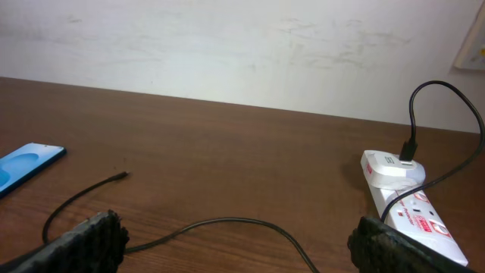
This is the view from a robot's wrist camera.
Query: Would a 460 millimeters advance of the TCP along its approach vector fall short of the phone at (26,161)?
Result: No
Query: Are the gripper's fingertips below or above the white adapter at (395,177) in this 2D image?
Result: In the 2D image, the gripper's fingertips are below the white adapter at (395,177).
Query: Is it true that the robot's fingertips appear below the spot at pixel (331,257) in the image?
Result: No.
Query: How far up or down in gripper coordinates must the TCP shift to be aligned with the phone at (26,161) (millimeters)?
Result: Shift 122 millimeters down.
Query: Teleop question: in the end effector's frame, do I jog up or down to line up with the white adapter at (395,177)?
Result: Go down.
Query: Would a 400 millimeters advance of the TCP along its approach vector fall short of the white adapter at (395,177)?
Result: No
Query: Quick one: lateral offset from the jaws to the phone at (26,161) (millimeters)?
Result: It's 332 millimeters left.
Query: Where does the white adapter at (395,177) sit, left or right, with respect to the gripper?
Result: right
